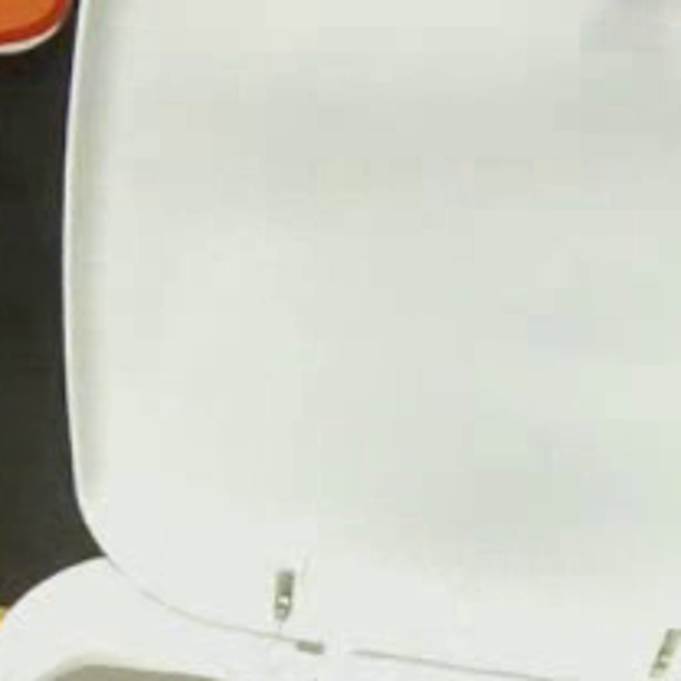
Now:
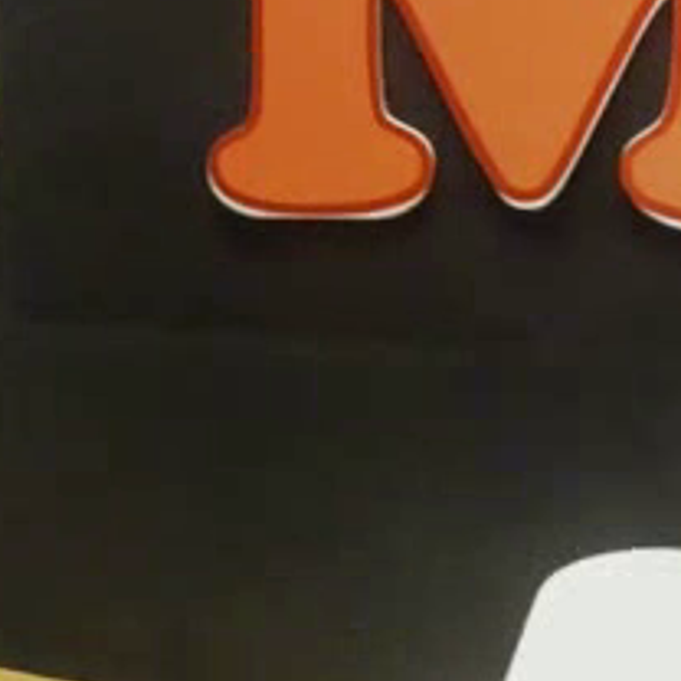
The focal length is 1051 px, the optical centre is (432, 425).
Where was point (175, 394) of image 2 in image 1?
out of view
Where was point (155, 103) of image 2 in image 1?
out of view
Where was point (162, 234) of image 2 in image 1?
out of view
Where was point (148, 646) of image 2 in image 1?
out of view
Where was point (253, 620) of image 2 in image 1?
out of view
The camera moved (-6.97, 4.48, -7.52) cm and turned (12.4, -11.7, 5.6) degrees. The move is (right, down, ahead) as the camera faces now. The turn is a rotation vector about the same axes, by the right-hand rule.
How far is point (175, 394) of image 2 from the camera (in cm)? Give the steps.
Same point in image 1: out of view, so can't triangulate
Estimated depth ≈ 55.3 cm
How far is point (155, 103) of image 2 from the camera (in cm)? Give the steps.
Same point in image 1: out of view, so can't triangulate
Estimated depth ≈ 47.8 cm
